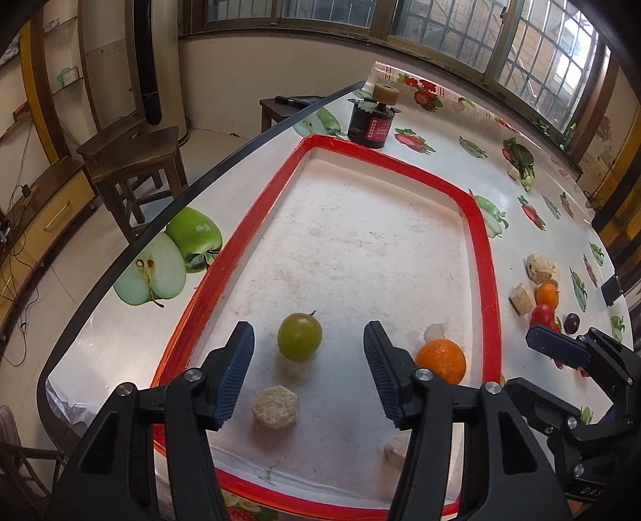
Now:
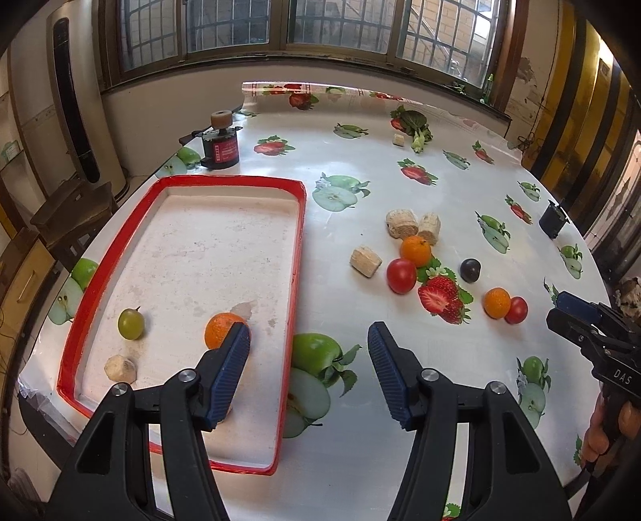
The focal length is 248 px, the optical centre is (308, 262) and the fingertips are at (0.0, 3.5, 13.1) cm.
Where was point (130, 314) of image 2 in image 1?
[305, 323]
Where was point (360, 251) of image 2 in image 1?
[525, 290]
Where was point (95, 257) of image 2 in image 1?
[209, 211]
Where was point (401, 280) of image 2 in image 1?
[545, 325]
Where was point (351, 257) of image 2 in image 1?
[514, 292]
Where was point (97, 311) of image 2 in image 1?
[220, 301]
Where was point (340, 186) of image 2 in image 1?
[486, 210]
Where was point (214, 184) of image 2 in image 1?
[380, 164]
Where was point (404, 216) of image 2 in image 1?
[545, 262]
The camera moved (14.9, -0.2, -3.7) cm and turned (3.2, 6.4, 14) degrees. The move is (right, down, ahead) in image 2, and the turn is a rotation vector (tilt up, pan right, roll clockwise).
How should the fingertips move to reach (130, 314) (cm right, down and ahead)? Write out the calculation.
Same point in image 1: (305, 323)
Lens distortion: too large to triangulate
Depth ≈ 17.1 cm
Right of the camera ≈ -15.4 cm
Down from the camera ≈ 4.5 cm
From the fingertips = (right, down, depth) - fingertips = (-15.4, 4.5, 17.1) - (0.0, 3.5, 13.1) = (-15.4, 1.0, 4.0) cm
Between the fingers? no
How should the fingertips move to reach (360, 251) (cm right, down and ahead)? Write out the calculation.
Same point in image 1: (525, 290)
Lens distortion: too large to triangulate
Depth ≈ 23.6 cm
Right of the camera ≈ 5.1 cm
Down from the camera ≈ -1.1 cm
From the fingertips = (right, down, depth) - fingertips = (5.1, -1.1, 23.6) - (0.0, 3.5, 13.1) = (5.1, -4.6, 10.5) cm
Between the fingers? no
